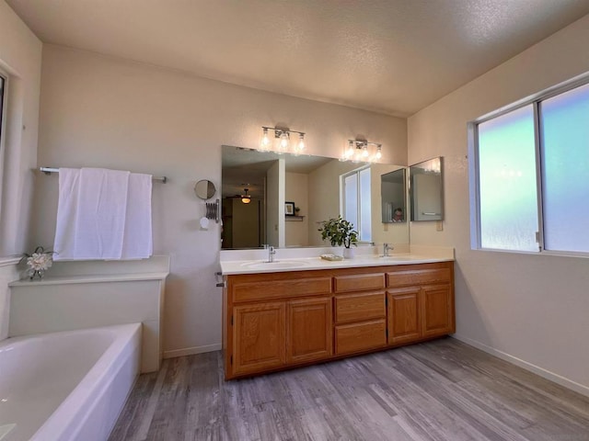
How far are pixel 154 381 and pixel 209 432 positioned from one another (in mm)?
710

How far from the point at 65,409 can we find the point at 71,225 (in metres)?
1.39

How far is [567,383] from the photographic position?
175cm

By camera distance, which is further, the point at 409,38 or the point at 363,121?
the point at 363,121

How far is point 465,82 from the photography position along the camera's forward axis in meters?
2.43

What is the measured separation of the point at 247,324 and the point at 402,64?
247cm

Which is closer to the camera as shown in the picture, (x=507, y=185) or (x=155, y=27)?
(x=155, y=27)

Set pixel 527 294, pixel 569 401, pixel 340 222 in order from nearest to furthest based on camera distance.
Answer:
pixel 569 401, pixel 527 294, pixel 340 222

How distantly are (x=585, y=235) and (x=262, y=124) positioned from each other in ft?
8.81

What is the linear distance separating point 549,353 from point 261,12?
315 centimetres

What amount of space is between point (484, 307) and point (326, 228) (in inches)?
63.6

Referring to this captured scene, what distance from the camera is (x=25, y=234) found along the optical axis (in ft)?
6.02

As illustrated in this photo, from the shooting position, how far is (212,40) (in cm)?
191

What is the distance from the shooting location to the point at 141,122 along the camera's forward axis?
2164 mm

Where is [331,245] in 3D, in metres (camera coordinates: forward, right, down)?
(2.74, 0.40, 0.27)

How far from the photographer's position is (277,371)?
6.44 ft

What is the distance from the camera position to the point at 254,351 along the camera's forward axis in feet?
6.03

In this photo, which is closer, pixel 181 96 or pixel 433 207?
pixel 181 96

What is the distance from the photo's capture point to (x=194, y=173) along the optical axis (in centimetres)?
229

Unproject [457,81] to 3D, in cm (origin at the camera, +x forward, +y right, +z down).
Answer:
(242, 157, -134)

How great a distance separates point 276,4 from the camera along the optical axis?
1.59 m

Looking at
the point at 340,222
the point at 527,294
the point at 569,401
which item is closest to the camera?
the point at 569,401

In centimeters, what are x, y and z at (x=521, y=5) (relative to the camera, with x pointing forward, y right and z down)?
(159, 143, -135)
